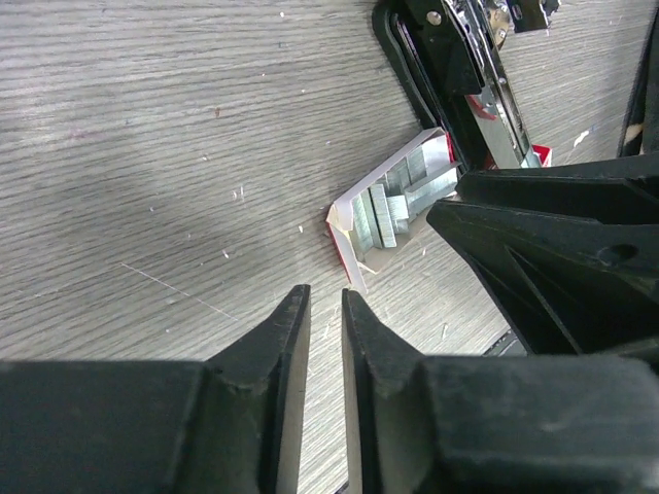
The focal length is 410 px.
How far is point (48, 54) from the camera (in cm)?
9.9
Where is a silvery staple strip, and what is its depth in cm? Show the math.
Location: (385, 226)
Endpoints: (375, 184), (390, 247)
Apparent size = √((390 - 375)² + (247 - 184)²) = 65 px
Real size ≈ 3.2 cm
Depth = focal length × real size / apparent size = 410 × 3.2 / 65 = 20.2 cm
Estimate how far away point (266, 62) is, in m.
0.138
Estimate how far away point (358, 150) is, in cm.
17.8
